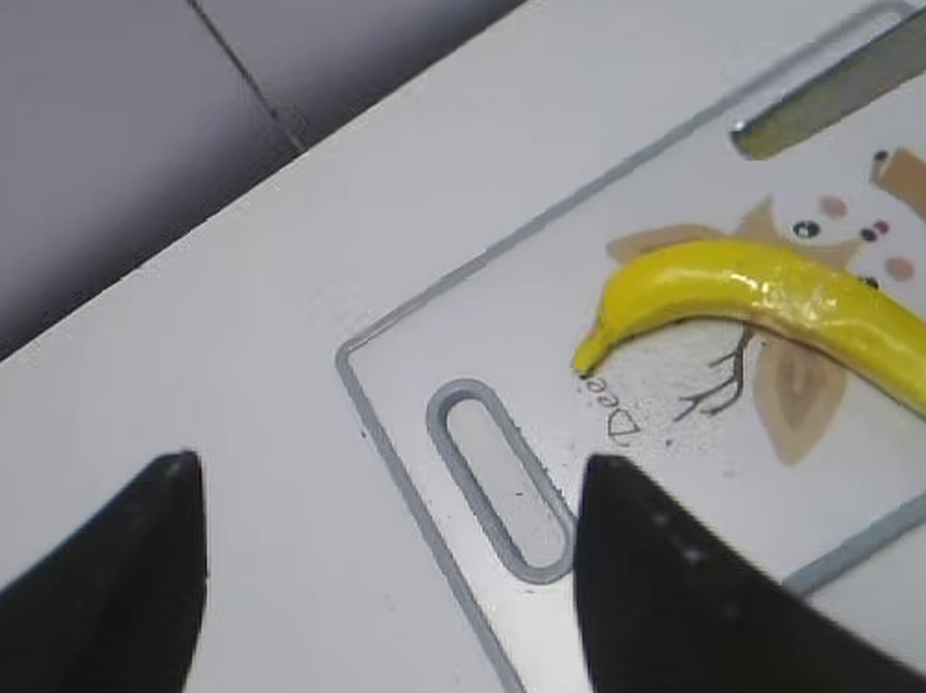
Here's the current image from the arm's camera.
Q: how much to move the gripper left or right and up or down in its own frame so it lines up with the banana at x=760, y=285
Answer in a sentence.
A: Move the gripper 175 millimeters to the right and 80 millimeters down.
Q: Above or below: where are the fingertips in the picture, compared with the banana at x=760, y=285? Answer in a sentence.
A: The fingertips appear below the banana at x=760, y=285 in the picture.
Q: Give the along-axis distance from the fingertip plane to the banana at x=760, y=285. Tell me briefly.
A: About 288 millimeters along the axis.
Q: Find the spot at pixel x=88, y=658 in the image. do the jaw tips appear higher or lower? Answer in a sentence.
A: In the image, the jaw tips appear higher than the spot at pixel x=88, y=658.
